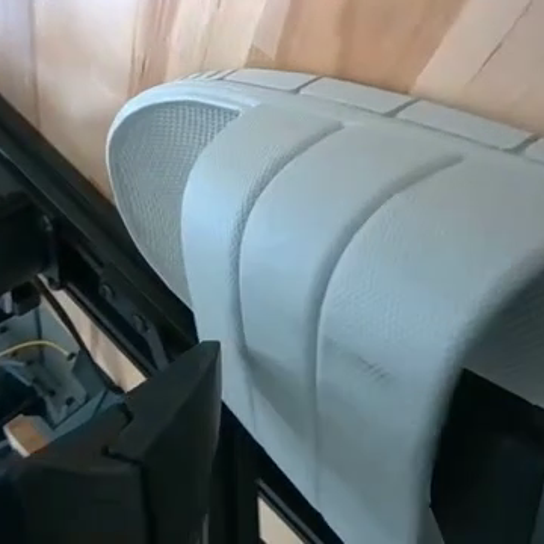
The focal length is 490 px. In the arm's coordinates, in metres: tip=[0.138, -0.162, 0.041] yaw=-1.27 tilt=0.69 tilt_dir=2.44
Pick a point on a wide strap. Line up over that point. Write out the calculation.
Wide strap: pixel (383, 241)
Where the gripper would land: (309, 361)
Gap right in the image ≈ 0.012 m
Gap up in the image ≈ 0.040 m
Image right, in the arm's axes = (cos(yaw), sin(yaw)) = (cos(-1.27), sin(-1.27)) = (0.296, -0.955)
Image up, in the arm's axes = (-sin(yaw), cos(yaw)) = (0.955, 0.296)
Move = gap right × image right + gap up × image up = 0.012 × (0.296, -0.955) + 0.040 × (0.955, 0.296) = (0.042, 0.000) m
New position = tip + move = (0.138, -0.162) + (0.042, 0.000) = (0.180, -0.162) m
Length of the move = √(0.042² + 0.000²) = 0.042 m
Lined up to begin with (within 0.02 m)? 0.042 ≥ 0.02, so no
